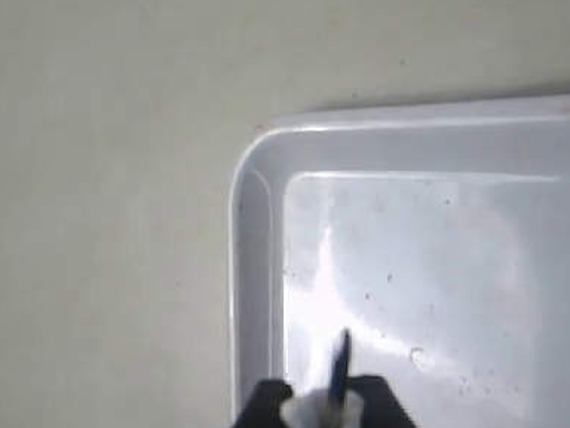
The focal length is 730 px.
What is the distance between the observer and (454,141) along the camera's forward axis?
19.4cm

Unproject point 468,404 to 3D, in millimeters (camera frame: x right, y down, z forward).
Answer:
(51, 53, 199)

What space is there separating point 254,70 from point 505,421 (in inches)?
5.54

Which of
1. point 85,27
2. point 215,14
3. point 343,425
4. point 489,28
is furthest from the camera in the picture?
point 85,27

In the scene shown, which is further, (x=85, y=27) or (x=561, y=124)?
(x=85, y=27)

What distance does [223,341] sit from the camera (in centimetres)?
27.6

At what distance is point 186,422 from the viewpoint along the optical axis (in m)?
0.295

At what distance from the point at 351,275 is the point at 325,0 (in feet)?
0.284

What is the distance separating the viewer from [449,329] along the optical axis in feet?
0.665

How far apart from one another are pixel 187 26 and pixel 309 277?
0.109 metres

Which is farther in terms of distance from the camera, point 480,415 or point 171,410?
point 171,410

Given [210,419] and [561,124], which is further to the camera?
[210,419]

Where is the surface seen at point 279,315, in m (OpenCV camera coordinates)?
(-0.002, 0.035, 0.250)

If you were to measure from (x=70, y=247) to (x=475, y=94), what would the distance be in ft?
0.740

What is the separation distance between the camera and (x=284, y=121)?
236mm

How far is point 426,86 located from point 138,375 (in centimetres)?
18.6

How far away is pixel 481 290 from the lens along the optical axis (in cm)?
19.4

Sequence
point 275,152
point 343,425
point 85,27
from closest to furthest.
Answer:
1. point 343,425
2. point 275,152
3. point 85,27

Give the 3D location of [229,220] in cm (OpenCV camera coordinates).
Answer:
(-1.9, 0.2, 25.4)

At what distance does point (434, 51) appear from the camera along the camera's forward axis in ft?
0.671

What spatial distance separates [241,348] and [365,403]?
15.7cm

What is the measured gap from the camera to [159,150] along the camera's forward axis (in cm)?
29.7

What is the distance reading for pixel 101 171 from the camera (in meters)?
0.330
